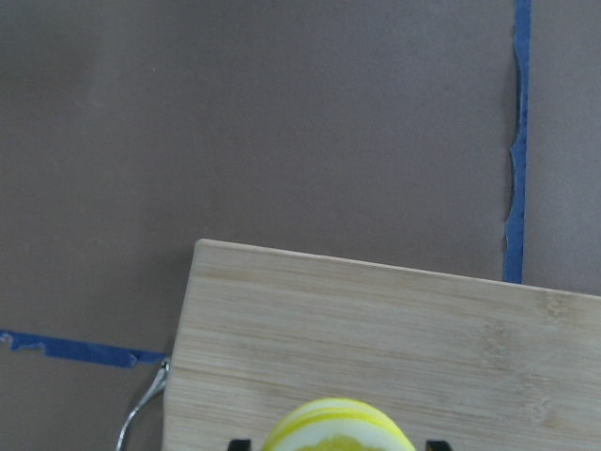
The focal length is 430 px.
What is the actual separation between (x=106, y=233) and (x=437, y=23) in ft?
0.778

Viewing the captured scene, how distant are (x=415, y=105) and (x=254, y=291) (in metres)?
0.145

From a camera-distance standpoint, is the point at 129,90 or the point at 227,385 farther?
the point at 129,90

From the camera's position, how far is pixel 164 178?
256 millimetres

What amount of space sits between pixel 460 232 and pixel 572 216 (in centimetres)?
6.4

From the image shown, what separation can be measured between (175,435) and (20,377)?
0.312 ft

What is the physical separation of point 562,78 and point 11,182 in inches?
13.22

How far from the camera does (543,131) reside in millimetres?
255

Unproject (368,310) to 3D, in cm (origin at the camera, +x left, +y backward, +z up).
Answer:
(-3.5, -22.4, -4.5)

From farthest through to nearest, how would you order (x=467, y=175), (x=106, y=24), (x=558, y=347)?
1. (x=106, y=24)
2. (x=467, y=175)
3. (x=558, y=347)

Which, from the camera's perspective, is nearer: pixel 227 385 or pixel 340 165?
pixel 227 385

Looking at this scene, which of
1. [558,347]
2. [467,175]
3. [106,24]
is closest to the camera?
[558,347]

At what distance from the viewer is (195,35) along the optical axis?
27.5 cm

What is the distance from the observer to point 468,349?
21.9 centimetres

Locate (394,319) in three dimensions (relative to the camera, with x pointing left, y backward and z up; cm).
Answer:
(-4.8, -22.3, -4.9)

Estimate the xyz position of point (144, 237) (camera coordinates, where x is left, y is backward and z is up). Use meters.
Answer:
(0.090, -0.249, -0.008)

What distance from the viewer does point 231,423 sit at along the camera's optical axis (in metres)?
0.215

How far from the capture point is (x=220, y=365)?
0.221 m

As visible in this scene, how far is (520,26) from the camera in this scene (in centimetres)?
26.9

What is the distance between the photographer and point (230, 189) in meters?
0.253

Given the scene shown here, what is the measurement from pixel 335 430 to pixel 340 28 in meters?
0.230

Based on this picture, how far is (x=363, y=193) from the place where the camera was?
0.250 meters
